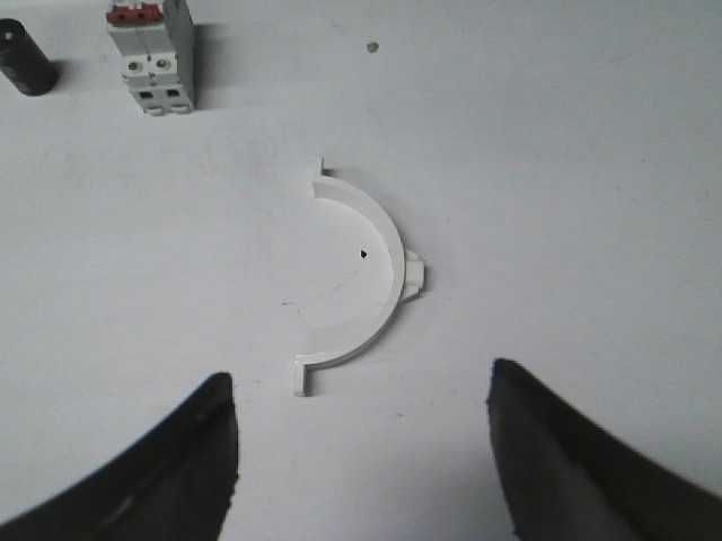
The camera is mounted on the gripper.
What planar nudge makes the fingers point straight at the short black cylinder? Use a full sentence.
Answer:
Lining the jaws up with the short black cylinder requires a translation of 22.7cm left and 5.9cm up.
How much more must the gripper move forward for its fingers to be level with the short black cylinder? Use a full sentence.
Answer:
Projected onto the approach axis, the distance from the fingertips to the short black cylinder comes to 29.6cm.
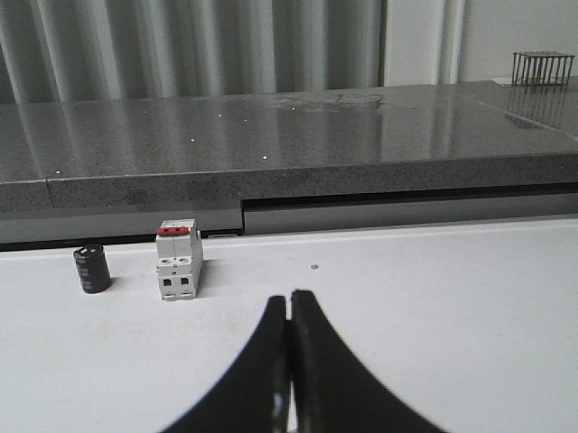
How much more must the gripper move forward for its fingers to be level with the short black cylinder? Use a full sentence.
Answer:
Projected onto the approach axis, the distance from the fingertips to the short black cylinder comes to 32.0cm.
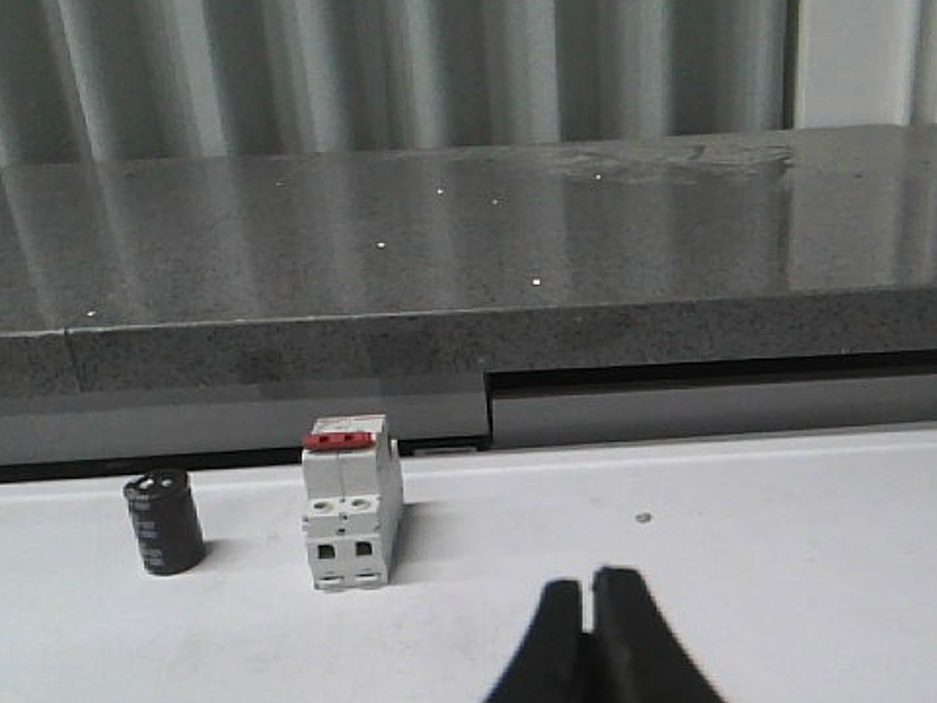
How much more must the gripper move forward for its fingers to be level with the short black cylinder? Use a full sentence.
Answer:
Projected onto the approach axis, the distance from the fingertips to the short black cylinder comes to 32.0cm.
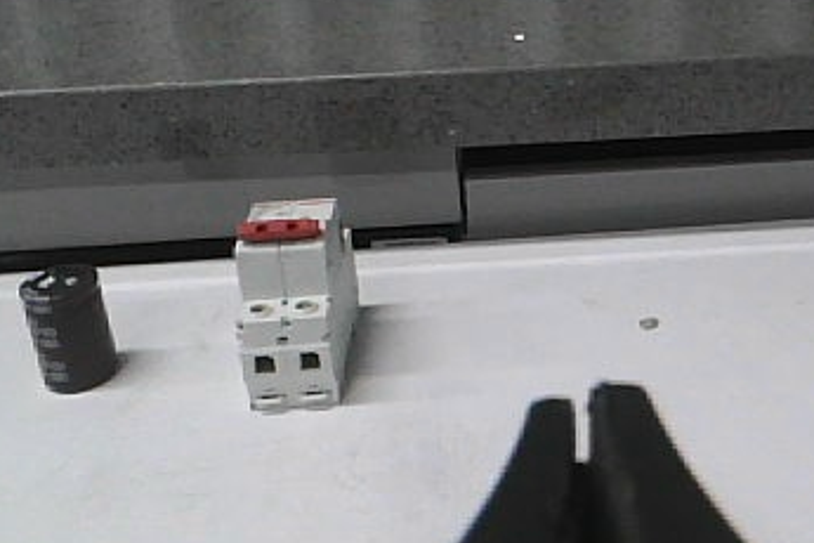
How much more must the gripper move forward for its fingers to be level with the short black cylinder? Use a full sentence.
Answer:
Projected onto the approach axis, the distance from the fingertips to the short black cylinder comes to 32.1cm.
